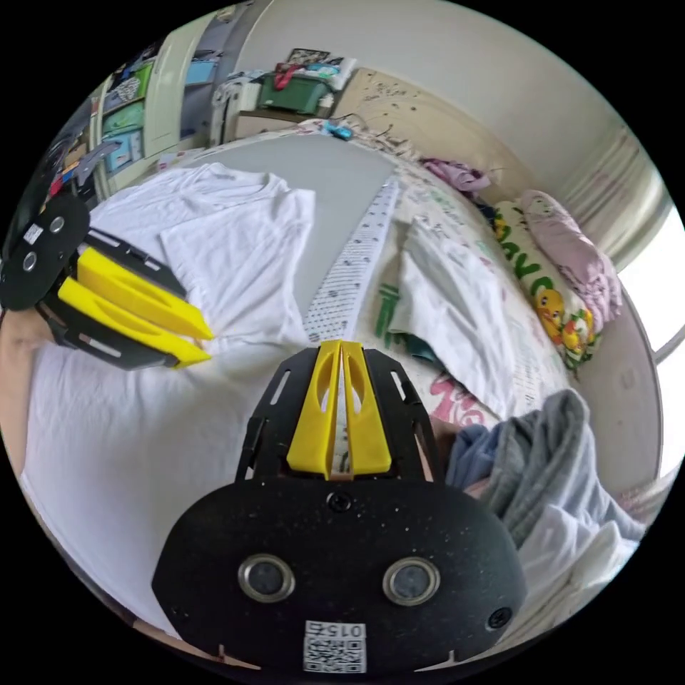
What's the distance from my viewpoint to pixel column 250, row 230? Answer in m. roughly 0.209 metres
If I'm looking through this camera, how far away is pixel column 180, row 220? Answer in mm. roughly 185 millimetres
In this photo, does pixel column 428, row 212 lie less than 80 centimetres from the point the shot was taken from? yep
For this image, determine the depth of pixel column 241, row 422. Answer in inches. roughly 5.8 inches
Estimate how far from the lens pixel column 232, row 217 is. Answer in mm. roughly 210 millimetres
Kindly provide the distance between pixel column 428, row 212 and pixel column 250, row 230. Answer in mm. roughly 541 millimetres
